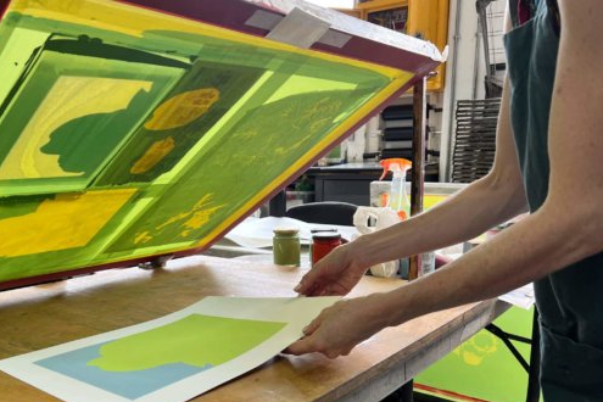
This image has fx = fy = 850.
Does the plastic bottle near (378, 223) measure less than 5 centimeters from side to side? Reply YES or NO. NO.
